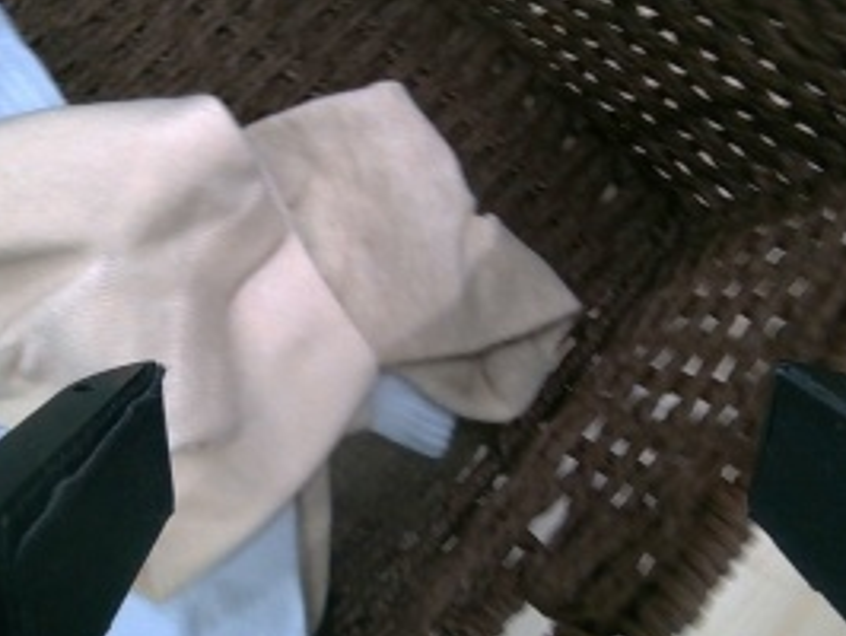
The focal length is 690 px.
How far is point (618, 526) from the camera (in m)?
0.157
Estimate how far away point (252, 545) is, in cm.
20.0
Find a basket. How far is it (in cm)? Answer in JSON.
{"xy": [736, 135], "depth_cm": 20.6}
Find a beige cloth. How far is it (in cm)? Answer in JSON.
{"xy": [71, 243], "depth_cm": 15.5}
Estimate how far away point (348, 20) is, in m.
0.233
